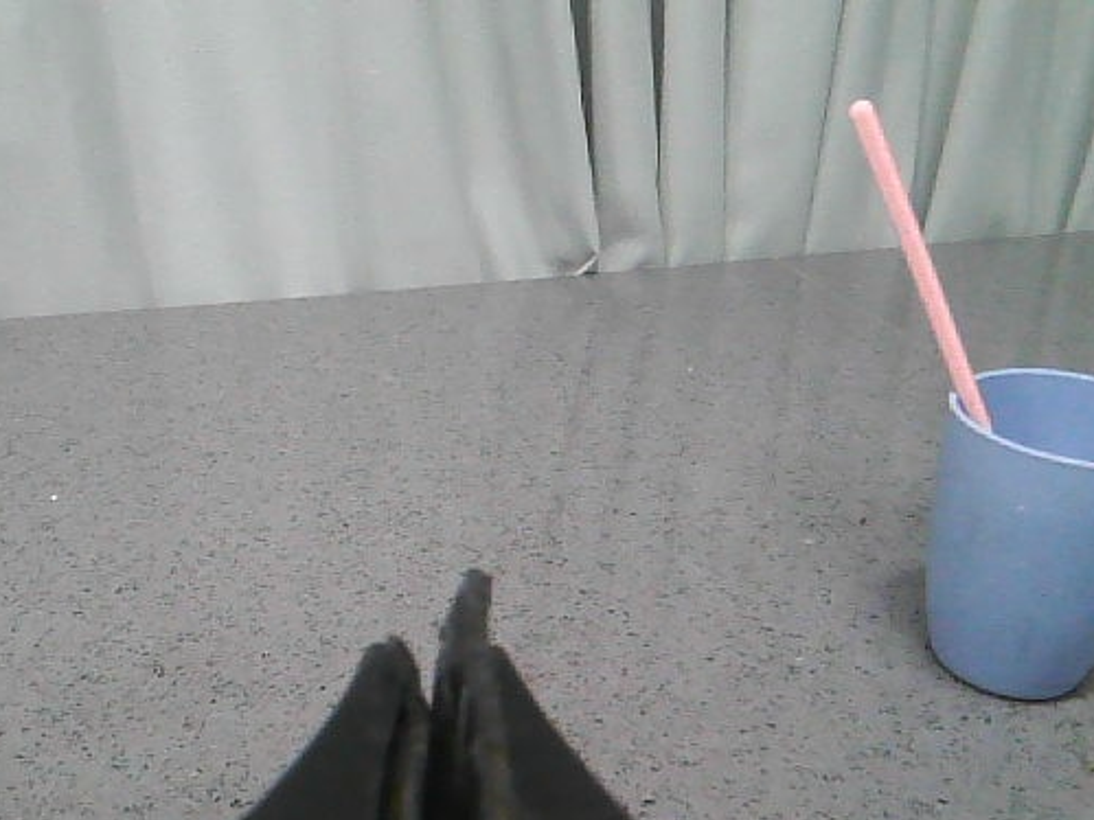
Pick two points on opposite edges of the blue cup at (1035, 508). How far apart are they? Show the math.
Actual span ≈ 12.1 cm
Edge pixels: (1035, 369), (1035, 698)
Span in pixels = 698 - 369 = 329 px
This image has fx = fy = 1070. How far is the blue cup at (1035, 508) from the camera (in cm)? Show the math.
Distance from the camera = focal length · actual span / span in pixels = 1070 · 12.1 / 329 = 39.4 cm
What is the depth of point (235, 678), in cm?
41.9
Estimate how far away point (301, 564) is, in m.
0.49
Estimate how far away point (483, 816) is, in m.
0.08
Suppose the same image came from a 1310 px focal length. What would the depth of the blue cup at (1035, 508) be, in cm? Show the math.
Distance from the camera = focal length · actual span / span in pixels = 1310 · 12.1 / 329 = 48.2 cm
